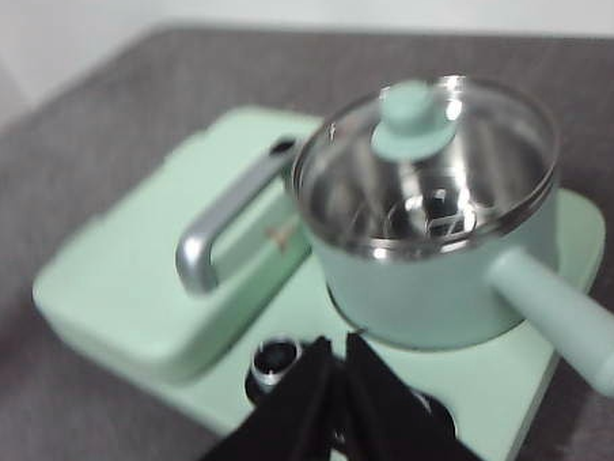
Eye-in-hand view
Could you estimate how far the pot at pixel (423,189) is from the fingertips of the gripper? 12.1 inches.
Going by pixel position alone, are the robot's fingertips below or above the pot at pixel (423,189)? Below.
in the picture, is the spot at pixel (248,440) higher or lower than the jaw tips Lower.
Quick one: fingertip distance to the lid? 11.9 inches.
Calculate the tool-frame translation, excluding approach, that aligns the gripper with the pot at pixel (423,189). Right 2.4 inches, down 2.7 inches.
